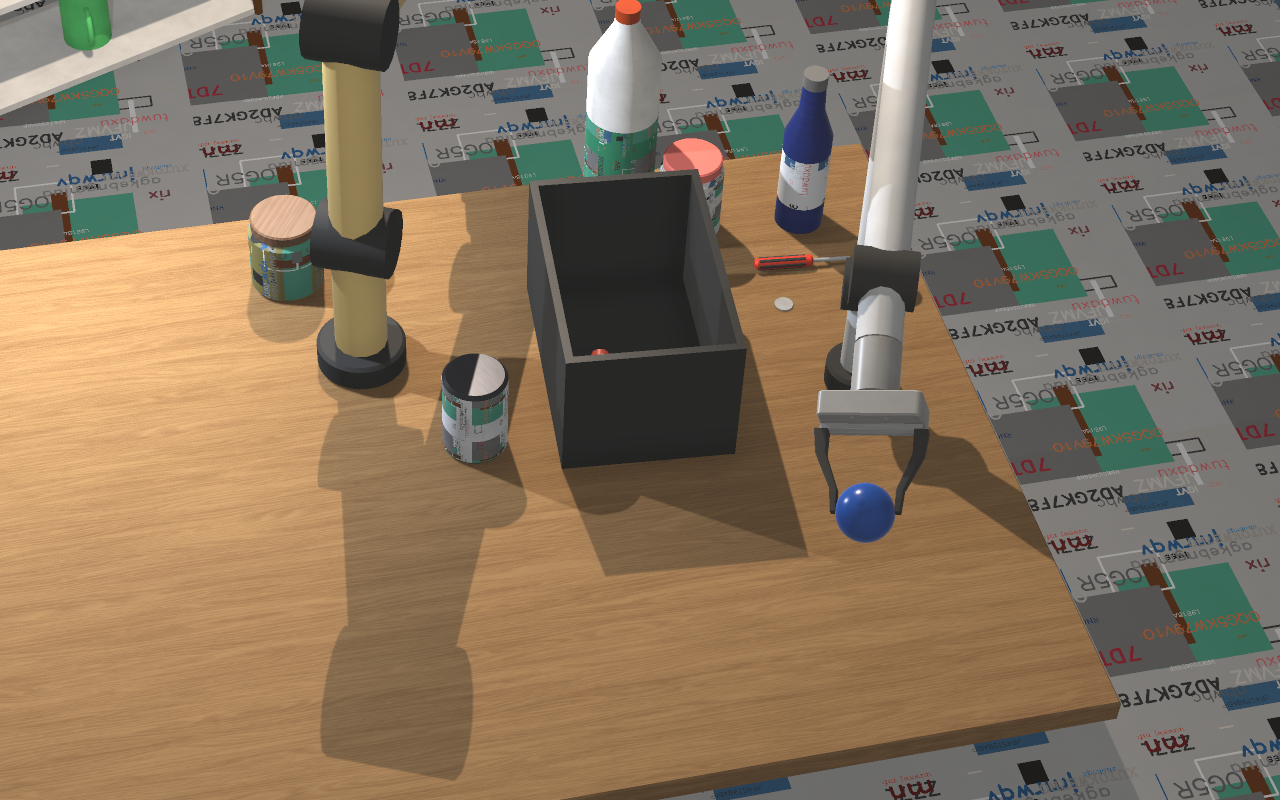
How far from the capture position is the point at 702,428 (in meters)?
2.812

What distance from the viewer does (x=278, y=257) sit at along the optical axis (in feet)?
9.609

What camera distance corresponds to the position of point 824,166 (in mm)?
3048

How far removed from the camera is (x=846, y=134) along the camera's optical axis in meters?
4.472

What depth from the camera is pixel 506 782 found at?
2.523 metres

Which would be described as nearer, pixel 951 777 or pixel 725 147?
pixel 951 777

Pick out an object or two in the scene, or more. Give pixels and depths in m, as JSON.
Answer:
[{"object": "screwdriver", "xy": [790, 261], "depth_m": 3.061}, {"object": "can", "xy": [475, 408], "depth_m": 2.752}]

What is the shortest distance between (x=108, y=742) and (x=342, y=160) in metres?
0.658

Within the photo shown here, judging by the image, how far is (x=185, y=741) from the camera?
2539 mm

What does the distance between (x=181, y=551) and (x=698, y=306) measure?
67.5 cm

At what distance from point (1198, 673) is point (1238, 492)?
0.380m

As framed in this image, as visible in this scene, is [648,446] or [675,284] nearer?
[648,446]

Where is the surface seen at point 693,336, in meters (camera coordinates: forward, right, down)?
(2.977, 0.064, -0.076)

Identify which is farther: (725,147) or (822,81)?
(725,147)

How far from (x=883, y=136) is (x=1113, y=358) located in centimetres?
170.2

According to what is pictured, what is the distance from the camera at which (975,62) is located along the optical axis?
4.634 m

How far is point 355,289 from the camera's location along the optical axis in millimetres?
2803

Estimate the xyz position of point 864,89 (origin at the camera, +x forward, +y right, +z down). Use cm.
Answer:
(456.3, 41.0, -56.7)
